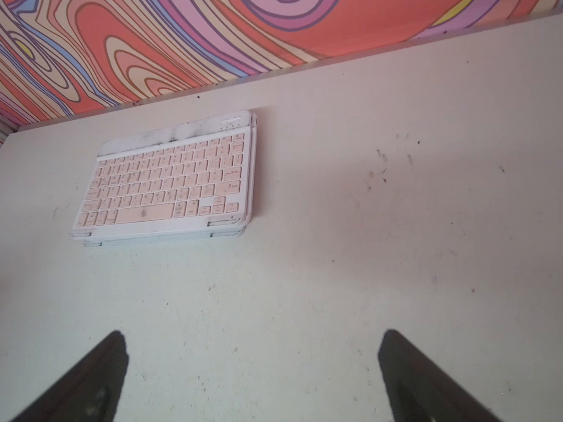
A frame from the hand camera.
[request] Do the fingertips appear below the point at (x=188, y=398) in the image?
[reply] no
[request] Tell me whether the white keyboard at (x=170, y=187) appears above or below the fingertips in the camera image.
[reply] above
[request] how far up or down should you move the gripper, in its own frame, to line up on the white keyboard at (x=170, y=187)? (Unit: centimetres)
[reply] 5.6cm down
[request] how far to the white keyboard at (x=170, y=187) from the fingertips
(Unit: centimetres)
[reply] 27.3cm
